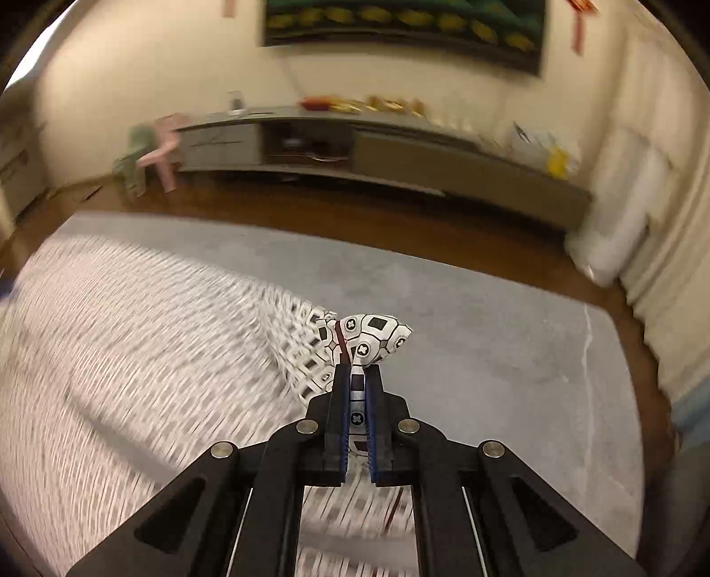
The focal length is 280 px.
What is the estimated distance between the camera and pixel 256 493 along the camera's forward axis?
0.05 m

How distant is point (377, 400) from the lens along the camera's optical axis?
9.2 centimetres

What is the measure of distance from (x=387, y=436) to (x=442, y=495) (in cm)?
3.0

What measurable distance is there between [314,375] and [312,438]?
5.9cm

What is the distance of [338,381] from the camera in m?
0.10

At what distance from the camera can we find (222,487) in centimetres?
4.7

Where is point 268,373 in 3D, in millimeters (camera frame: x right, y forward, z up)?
(-59, 175, -57)

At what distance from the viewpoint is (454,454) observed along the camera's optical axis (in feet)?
0.21

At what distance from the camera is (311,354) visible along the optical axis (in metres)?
0.14

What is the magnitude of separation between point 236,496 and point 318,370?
0.08 m

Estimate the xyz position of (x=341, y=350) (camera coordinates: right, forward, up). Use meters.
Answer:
(-0.006, 0.127, -0.029)

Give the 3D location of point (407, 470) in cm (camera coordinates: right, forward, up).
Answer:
(1.4, 6.2, -4.9)

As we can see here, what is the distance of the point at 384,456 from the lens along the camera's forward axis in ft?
0.22

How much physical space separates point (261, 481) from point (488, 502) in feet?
0.18

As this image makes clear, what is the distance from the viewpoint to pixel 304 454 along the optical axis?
0.221ft

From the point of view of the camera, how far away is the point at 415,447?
6.7cm

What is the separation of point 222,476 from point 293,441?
0.077 ft
